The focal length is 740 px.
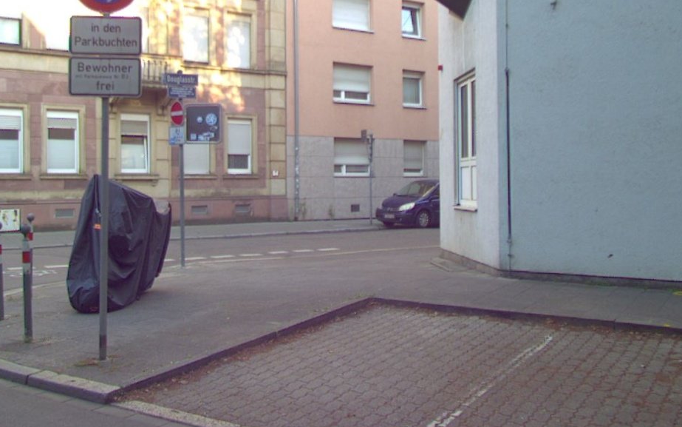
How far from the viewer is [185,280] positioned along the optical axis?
36.3 ft

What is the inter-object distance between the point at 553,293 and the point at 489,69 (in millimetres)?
3333

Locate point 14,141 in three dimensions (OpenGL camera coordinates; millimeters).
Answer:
(-9940, 2094, -21442)

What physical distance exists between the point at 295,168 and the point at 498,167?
16.2m

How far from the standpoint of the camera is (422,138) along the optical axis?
3012cm

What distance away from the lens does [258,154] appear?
25.4 meters

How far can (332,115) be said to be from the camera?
89.1 feet

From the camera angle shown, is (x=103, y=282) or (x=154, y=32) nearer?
(x=103, y=282)

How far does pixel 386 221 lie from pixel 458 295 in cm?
1646

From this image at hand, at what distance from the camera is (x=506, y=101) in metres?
10.3

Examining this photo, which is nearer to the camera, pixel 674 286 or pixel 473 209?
pixel 674 286

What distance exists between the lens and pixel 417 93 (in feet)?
100

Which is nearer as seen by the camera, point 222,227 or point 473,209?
point 473,209

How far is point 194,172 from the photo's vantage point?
2393cm

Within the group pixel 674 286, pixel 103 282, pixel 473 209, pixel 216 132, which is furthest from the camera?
pixel 216 132

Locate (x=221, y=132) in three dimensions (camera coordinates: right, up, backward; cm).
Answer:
(-205, 134, -1241)

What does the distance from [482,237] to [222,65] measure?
15235 mm

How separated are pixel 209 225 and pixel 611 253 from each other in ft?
53.2

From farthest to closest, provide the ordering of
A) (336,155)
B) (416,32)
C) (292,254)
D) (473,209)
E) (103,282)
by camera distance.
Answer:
1. (416,32)
2. (336,155)
3. (292,254)
4. (473,209)
5. (103,282)

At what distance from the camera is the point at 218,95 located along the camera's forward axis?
2424cm

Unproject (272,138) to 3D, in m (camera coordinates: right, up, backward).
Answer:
(-2.40, 2.54, -25.52)

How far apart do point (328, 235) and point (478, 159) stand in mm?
11813

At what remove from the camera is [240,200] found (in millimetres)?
24820
